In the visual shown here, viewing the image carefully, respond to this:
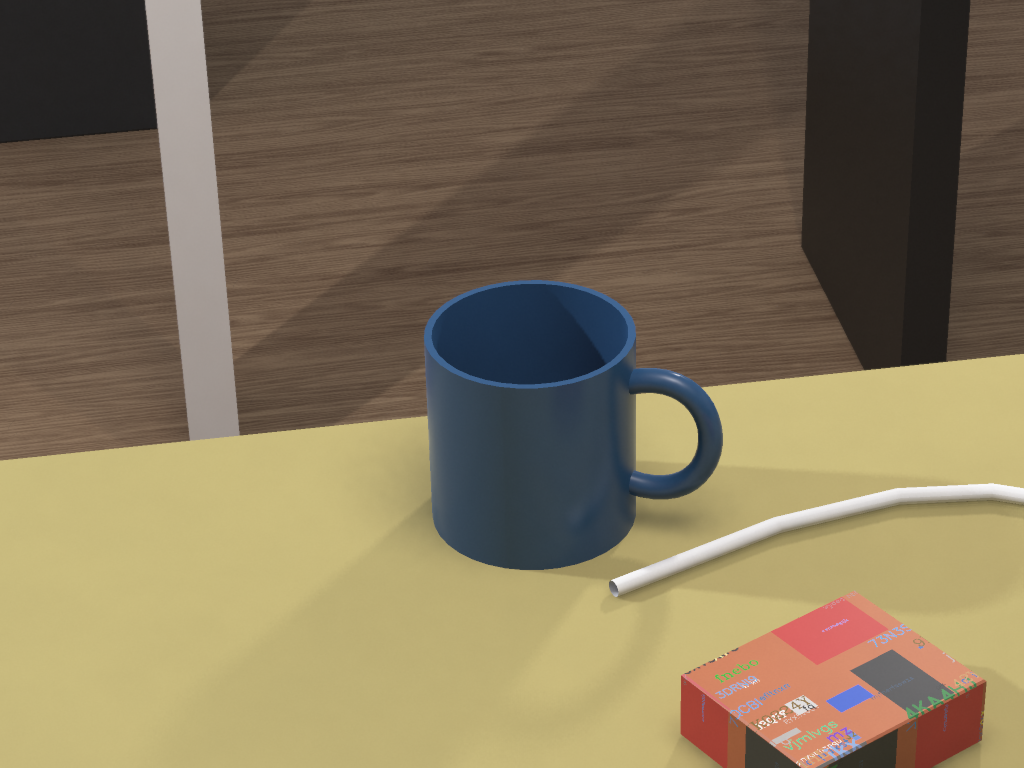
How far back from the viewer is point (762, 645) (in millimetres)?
1017

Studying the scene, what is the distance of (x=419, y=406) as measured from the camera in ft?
8.57

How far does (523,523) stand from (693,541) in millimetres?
74

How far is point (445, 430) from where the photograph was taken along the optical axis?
1.10 meters

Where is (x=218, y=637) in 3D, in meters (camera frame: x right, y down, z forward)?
(-0.114, 0.098, 1.077)

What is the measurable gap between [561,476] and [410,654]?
9.2 cm

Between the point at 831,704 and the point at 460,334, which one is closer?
the point at 831,704

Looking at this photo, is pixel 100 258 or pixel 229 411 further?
pixel 100 258

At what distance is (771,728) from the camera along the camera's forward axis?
97.6cm

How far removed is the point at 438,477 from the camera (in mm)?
1116

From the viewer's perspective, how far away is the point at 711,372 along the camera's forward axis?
2651 millimetres

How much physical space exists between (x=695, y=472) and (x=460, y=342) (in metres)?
0.11

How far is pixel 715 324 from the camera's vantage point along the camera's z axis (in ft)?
8.95

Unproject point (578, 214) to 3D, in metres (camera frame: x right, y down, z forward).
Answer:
(0.070, -0.178, 2.927)

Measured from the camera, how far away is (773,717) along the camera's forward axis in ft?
3.22

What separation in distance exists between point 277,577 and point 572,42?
2241 millimetres

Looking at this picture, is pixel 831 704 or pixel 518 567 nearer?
pixel 831 704

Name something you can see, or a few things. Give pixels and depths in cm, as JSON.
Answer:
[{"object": "mug", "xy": [546, 439], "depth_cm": 107.8}]
